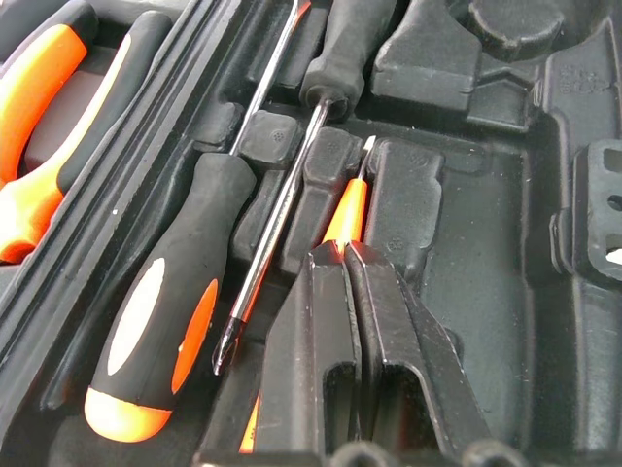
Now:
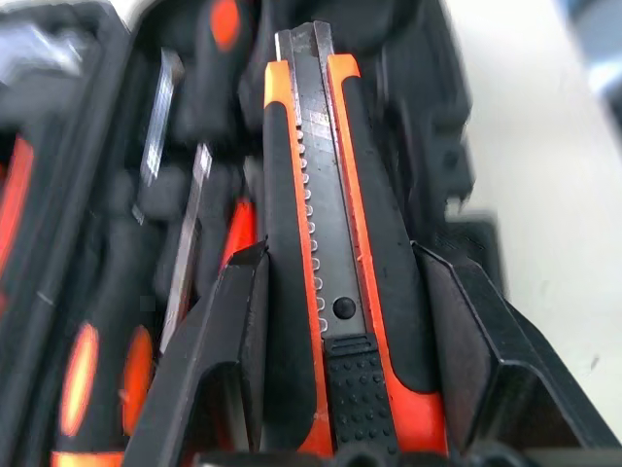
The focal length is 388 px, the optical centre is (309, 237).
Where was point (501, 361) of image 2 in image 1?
on the gripper
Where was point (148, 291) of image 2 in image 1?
[228, 240]
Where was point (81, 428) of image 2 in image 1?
[126, 372]
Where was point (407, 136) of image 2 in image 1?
[560, 159]
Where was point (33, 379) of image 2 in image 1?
[81, 299]
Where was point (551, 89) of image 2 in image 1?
out of view
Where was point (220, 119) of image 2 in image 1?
[348, 77]
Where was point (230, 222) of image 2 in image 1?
[338, 192]
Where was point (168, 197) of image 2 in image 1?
[274, 144]
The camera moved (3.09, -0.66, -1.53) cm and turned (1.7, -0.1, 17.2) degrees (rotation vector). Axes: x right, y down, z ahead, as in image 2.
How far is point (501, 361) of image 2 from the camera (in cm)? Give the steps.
Same point in image 1: it moves with the camera, so can't triangulate
Depth by eye ≈ 5.5 cm
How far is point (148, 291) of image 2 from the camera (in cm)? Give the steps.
Same point in image 1: (228, 240)
Lens distortion: small
Without the rotation = (228, 240) rotated by (-1.7, 0.1, -17.2) degrees = (235, 275)
Parallax in x = 235 - 148 = 87 px
Pixels from centre = 235 - 309 = -74 px
Depth = (focal length × move right - pixels from centre × move ahead) / parallax = (388 × 3.09 - (-74) × (-1.53)) / 87 = (1198.92 - 113.22) / 87 = 1085.7 / 87 = 12.5 cm
